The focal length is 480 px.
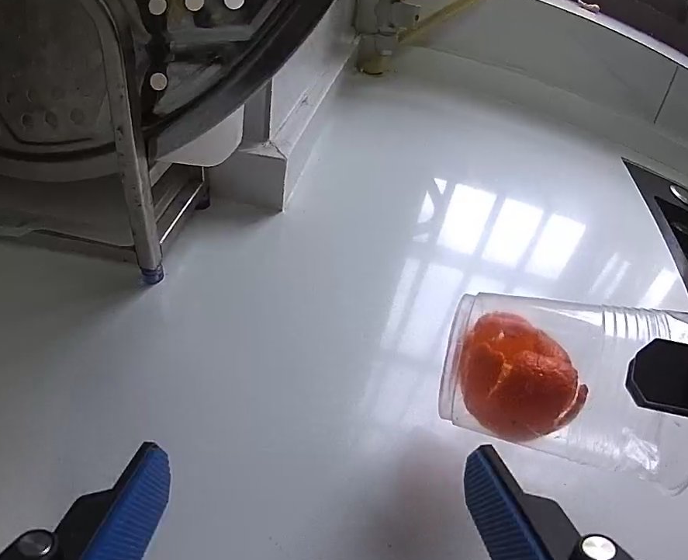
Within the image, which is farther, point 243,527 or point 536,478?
point 536,478

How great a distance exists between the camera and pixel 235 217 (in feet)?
0.960

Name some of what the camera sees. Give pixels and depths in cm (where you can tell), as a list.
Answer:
- white counter (241, 396): 20.4 cm
- clear plastic cup (621, 384)
- steel rack (133, 194): 20.4 cm

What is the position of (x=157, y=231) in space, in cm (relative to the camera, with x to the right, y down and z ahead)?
(-9.4, -2.6, 22.8)

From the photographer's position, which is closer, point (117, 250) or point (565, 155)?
point (117, 250)

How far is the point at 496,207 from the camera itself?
346 mm

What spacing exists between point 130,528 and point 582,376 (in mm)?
139

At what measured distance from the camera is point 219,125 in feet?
0.643

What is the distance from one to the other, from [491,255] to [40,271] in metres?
0.281

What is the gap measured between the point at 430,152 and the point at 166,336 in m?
0.271

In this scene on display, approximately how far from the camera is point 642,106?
48.7 cm

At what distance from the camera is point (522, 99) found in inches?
20.18

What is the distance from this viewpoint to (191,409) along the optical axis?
19.5cm

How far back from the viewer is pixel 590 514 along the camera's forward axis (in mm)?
181

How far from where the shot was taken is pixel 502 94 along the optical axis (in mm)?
515

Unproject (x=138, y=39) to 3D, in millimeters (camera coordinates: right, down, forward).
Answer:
(-84, -104, 169)

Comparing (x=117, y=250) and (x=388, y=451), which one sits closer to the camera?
(x=388, y=451)

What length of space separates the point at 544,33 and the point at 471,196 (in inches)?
11.28
